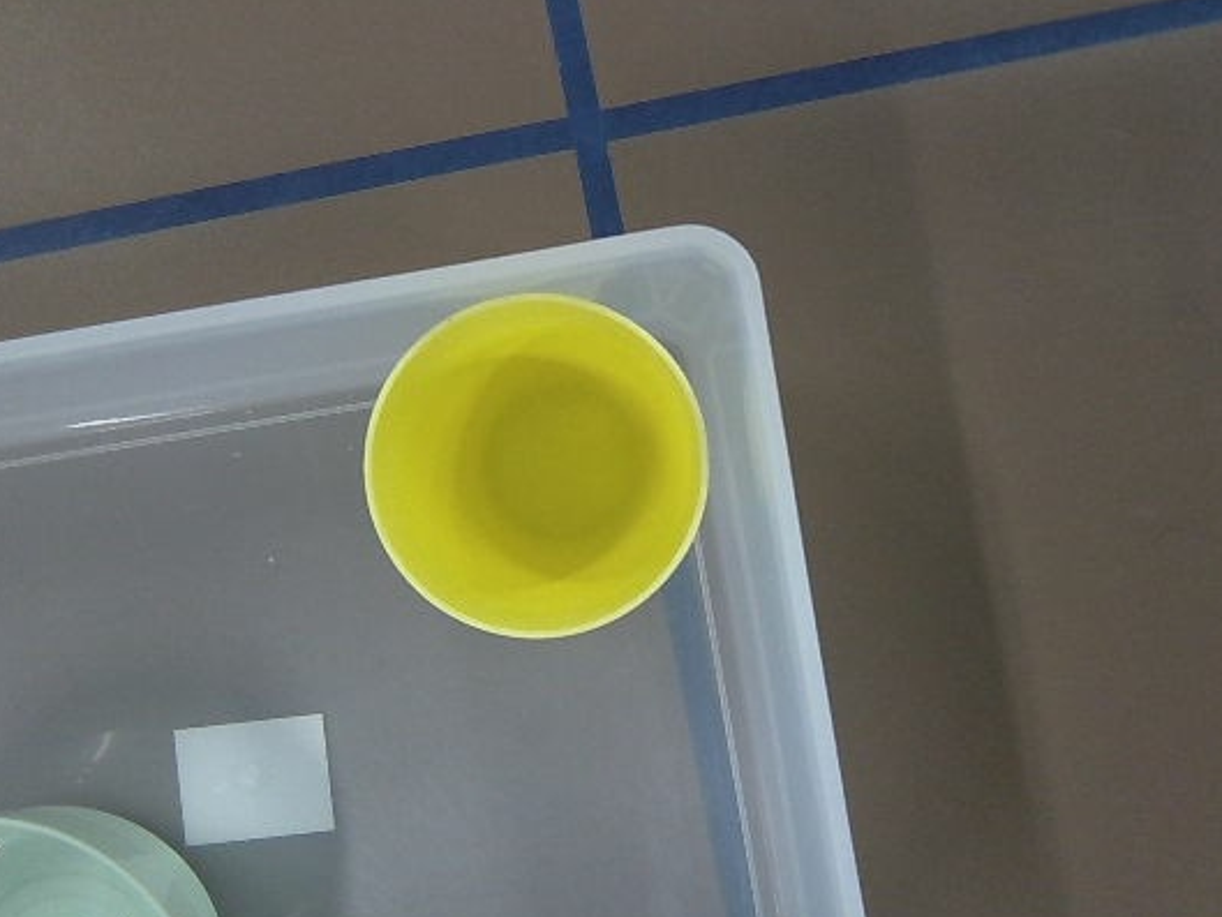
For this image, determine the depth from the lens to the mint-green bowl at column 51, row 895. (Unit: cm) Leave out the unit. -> 31.5
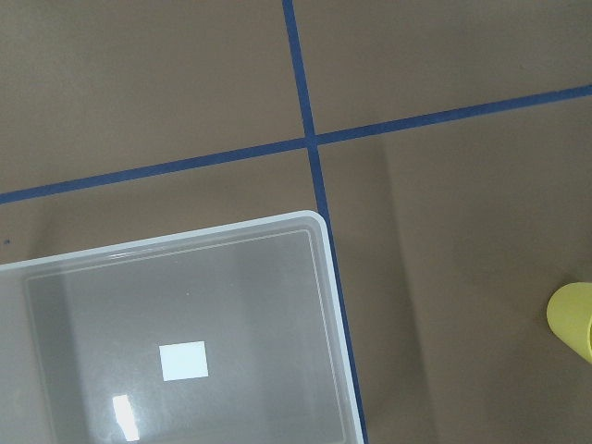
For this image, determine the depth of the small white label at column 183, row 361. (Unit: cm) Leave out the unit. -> 42.2
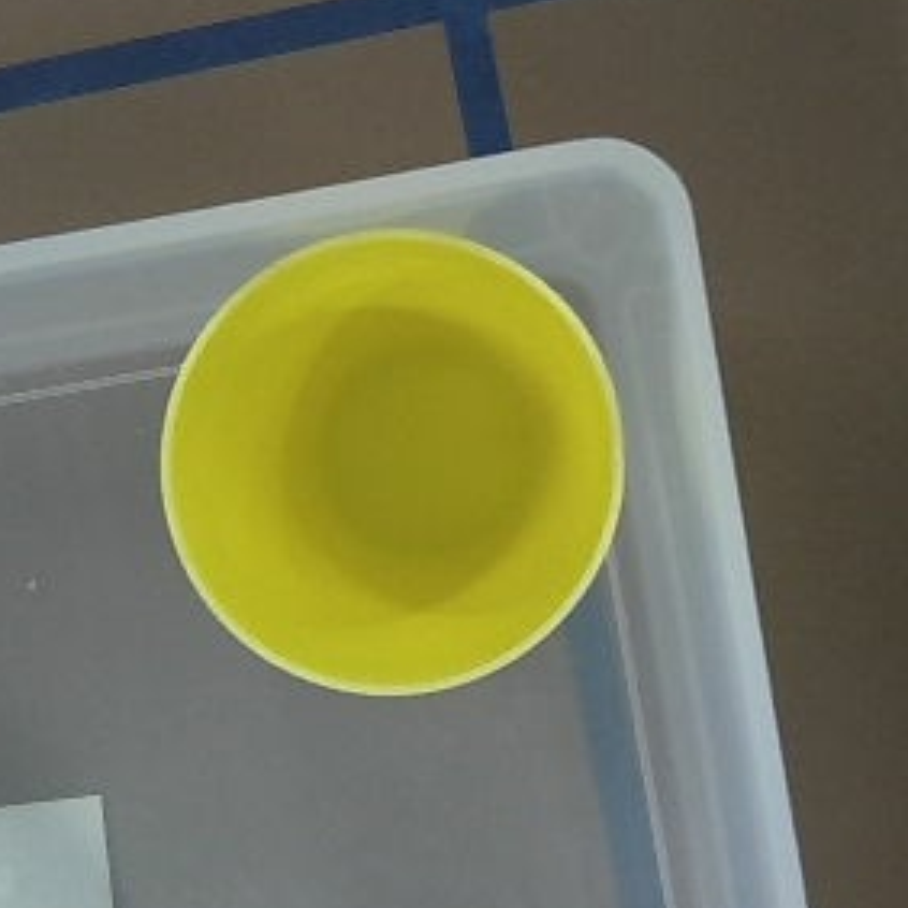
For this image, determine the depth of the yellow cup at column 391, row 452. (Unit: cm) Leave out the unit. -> 30.7
